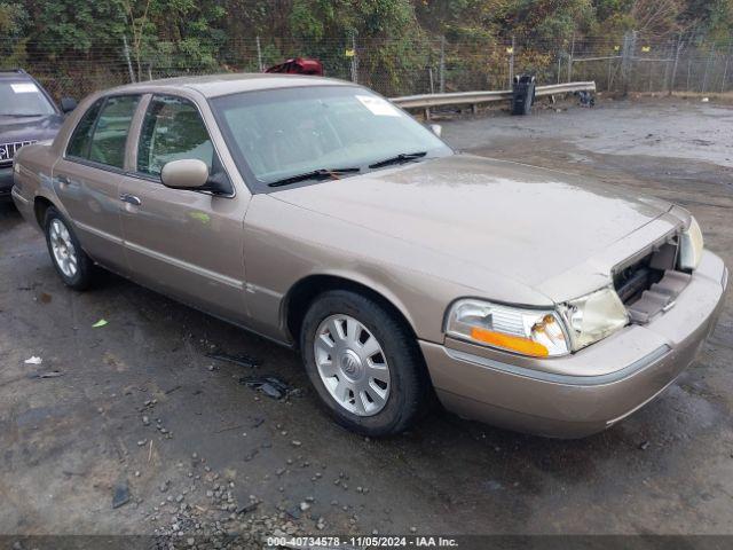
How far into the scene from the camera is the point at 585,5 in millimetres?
24469

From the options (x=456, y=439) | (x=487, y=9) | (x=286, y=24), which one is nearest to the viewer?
(x=456, y=439)

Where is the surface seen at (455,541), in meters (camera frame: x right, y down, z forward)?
(0.36, 1.07, 2.47)

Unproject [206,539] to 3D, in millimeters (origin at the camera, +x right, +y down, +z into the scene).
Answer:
(-654, 1081, 2518)

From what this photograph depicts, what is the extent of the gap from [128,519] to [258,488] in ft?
1.82

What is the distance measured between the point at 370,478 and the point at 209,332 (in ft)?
6.32

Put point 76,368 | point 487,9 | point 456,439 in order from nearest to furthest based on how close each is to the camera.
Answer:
point 456,439 → point 76,368 → point 487,9

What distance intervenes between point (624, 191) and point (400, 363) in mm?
1836

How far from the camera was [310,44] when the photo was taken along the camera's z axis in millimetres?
16391

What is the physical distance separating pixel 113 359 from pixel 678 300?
3.34 metres

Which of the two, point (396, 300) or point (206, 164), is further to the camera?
point (206, 164)

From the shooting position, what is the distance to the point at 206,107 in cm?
357

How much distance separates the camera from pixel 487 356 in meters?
2.47

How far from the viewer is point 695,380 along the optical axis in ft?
11.6

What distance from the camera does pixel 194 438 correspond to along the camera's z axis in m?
3.15

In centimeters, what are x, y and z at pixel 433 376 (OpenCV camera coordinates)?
(29, 44, 266)

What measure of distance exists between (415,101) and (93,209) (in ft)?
39.4

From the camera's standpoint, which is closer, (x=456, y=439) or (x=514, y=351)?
(x=514, y=351)

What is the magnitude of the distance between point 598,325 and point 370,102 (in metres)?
2.40

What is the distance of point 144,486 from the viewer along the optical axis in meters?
2.83

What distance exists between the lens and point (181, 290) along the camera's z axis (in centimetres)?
385

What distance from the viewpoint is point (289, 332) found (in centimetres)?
333

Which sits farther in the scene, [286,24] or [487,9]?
[487,9]
